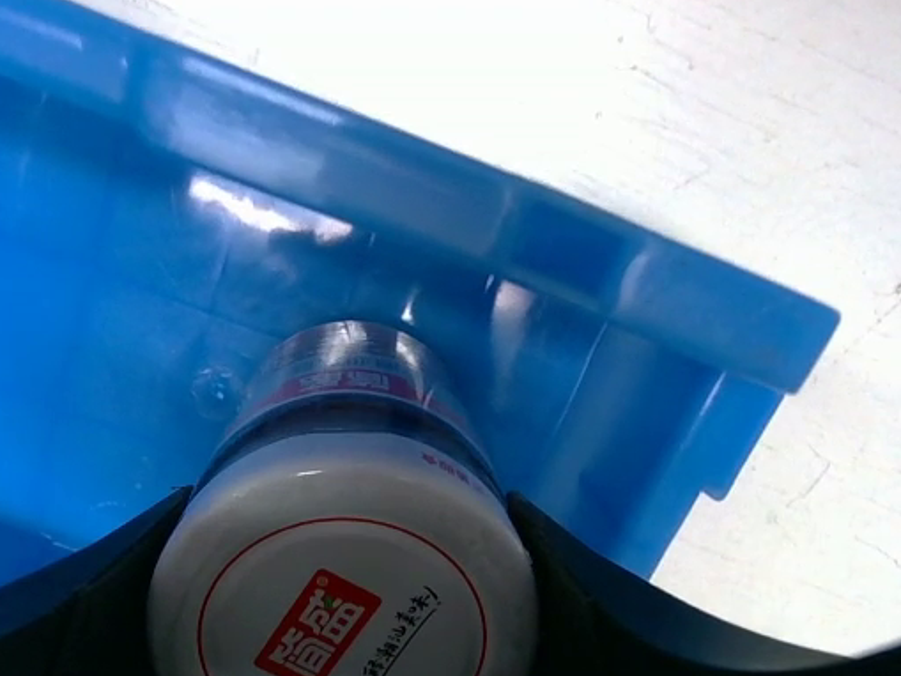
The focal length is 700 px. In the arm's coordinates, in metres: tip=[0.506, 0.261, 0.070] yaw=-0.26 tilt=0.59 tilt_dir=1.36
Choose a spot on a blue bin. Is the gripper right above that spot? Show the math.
Blue bin: at (84, 216)
Where the gripper would land: (351, 503)
Error right in the picture ≈ -0.073 m
Error up in the picture ≈ 0.058 m
Picture right, in the arm's axes = (cos(yaw), sin(yaw)) = (cos(-0.26), sin(-0.26)) = (0.966, -0.257)
Picture up, in the arm's axes = (-sin(yaw), cos(yaw)) = (0.257, 0.966)
Move = error right · picture right + error up · picture up = -0.073 · (0.966, -0.257) + 0.058 · (0.257, 0.966) = (-0.056, 0.075) m
New position = tip + move = (0.506, 0.261) + (-0.056, 0.075) = (0.450, 0.336) m
Distance to move = √((-0.056)² + 0.075²) = 0.094 m
Lined up (within 0.02 m)? 0.094 ≥ 0.02, so no
